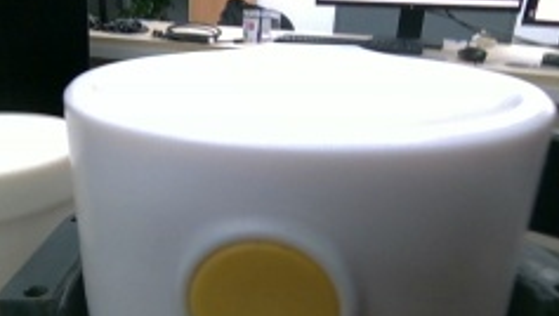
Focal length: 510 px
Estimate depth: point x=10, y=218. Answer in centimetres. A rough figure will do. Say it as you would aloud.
Thirteen centimetres
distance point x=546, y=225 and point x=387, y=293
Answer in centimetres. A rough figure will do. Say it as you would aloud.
Eighty-six centimetres
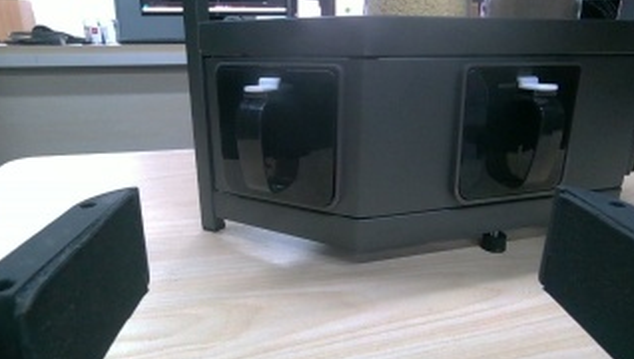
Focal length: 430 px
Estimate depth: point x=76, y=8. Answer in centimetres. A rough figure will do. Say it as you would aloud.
Three hundred thirty centimetres
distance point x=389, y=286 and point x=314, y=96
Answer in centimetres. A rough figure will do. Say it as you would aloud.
Nine centimetres
